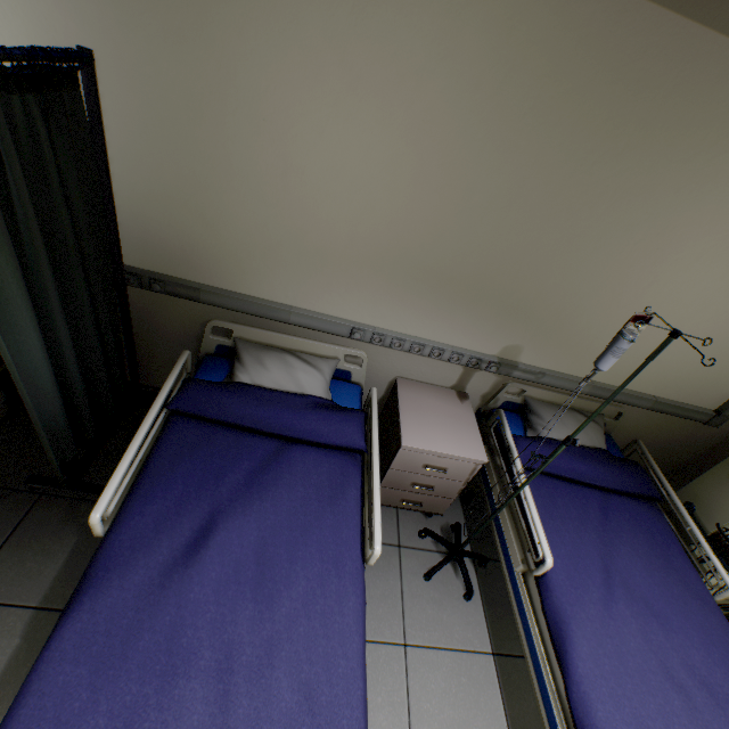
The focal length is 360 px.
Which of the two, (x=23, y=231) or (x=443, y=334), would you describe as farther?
(x=443, y=334)

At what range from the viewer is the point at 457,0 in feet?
4.30

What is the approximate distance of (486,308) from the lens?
210 centimetres

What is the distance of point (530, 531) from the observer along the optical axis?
188cm

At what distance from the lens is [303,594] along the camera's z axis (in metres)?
1.36

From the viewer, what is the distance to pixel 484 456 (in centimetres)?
207

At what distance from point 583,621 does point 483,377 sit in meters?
1.35

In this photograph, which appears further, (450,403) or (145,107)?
(450,403)

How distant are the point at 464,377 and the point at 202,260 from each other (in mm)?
1736

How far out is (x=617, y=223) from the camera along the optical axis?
70.7 inches

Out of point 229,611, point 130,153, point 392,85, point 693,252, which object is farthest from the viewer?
point 693,252

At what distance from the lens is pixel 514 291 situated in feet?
6.67

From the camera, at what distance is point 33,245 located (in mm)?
1306

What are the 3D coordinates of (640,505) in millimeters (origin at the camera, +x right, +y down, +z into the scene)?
(1643, 837, 2168)

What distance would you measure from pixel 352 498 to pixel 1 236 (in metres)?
1.60

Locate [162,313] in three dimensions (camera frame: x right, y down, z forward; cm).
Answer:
(-120, -30, 216)

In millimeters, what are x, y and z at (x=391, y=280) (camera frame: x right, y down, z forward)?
(147, -460, 2004)

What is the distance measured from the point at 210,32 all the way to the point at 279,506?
1.88 meters

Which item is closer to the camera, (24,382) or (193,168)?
(24,382)

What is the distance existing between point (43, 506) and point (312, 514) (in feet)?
4.85

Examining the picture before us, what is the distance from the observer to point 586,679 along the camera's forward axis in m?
1.42

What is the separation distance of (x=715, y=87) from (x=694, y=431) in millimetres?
2332

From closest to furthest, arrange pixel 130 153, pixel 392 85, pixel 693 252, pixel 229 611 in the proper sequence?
pixel 229 611, pixel 392 85, pixel 130 153, pixel 693 252
